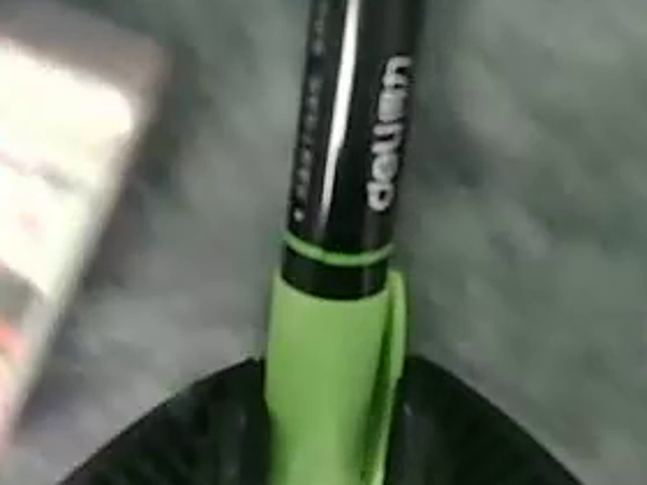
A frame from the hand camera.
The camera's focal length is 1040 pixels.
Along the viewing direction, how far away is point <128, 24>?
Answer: 11.0 centimeters.
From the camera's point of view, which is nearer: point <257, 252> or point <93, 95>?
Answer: Point <93, 95>.
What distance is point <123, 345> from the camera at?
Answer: 12.8 centimeters.
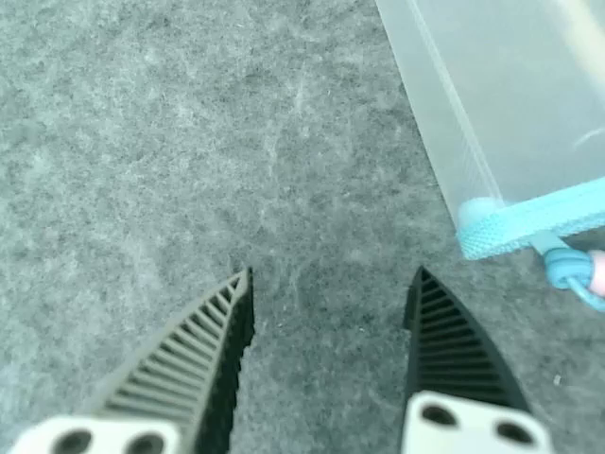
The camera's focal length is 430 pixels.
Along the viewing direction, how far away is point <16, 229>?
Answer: 18.1 centimeters.
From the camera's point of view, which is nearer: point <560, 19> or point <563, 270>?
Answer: Point <563, 270>.
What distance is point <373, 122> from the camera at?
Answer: 18.2 centimeters.
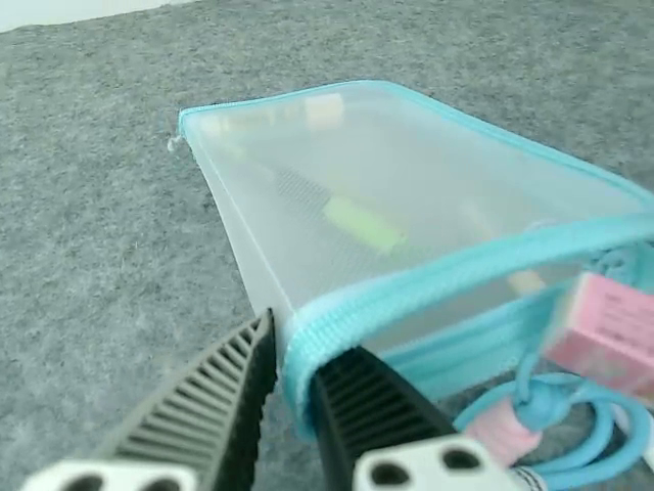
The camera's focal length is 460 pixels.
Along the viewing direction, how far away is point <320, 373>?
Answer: 10.0 centimeters.
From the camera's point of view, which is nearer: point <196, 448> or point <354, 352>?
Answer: Point <196, 448>.
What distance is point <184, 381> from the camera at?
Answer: 9.7 centimeters.
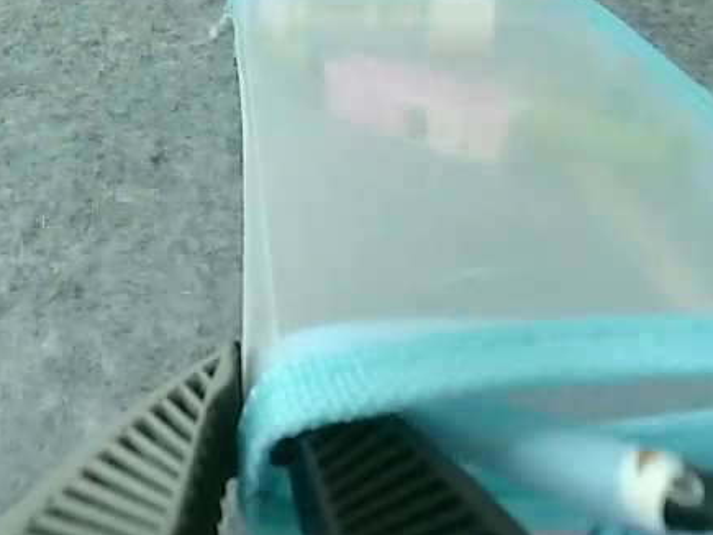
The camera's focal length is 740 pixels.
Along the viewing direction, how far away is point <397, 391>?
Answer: 10.6 centimeters.
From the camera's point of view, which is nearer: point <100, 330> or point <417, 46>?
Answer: Point <100, 330>.
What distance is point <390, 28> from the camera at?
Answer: 26.1 centimeters.
